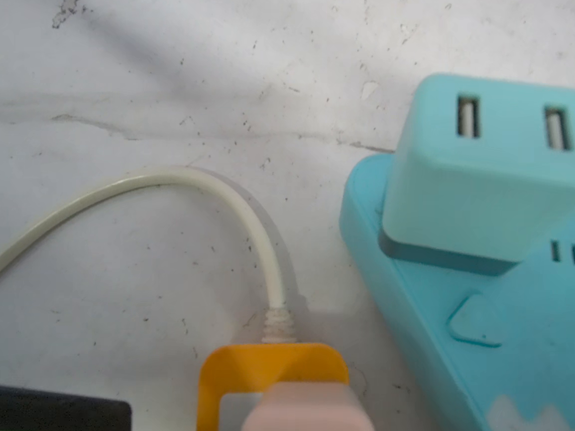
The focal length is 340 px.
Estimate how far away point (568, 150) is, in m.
0.07
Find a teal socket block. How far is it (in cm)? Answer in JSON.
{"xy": [502, 157], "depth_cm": 6.7}
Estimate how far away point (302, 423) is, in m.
0.06
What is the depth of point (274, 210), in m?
0.15
